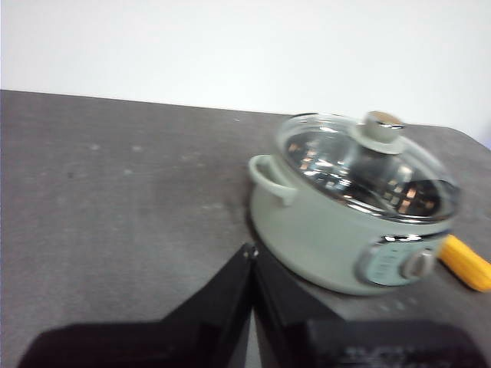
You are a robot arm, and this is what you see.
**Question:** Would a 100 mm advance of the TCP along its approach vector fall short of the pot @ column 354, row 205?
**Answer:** Yes.

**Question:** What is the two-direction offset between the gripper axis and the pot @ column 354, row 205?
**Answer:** 103 mm to the right, then 70 mm down.

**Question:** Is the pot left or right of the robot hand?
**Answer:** Right.

